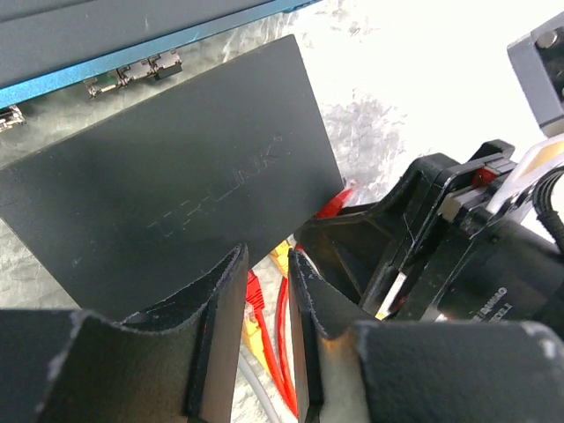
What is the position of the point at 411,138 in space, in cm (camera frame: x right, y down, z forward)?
(12.0, -6.9, 31.5)

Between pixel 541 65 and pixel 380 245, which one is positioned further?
pixel 380 245

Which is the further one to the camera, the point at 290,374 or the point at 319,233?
the point at 290,374

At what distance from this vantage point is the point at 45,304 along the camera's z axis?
152mm

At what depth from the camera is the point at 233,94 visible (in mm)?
167

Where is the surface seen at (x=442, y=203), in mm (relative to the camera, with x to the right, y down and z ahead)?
(65, -4, 137)

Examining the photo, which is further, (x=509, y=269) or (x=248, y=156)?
(x=248, y=156)

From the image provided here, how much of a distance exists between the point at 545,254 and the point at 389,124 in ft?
0.583

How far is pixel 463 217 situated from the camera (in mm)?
132

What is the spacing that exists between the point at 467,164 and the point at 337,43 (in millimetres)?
144

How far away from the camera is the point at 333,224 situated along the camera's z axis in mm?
201

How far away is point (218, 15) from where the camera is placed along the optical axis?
13.9 cm

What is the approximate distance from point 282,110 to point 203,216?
0.072 metres

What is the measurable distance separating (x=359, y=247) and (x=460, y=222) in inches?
2.46

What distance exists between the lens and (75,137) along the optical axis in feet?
0.420

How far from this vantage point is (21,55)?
0.335 ft

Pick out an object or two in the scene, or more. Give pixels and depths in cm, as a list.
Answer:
- small black switch box (177,189): 15.6 cm

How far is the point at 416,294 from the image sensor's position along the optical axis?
159mm
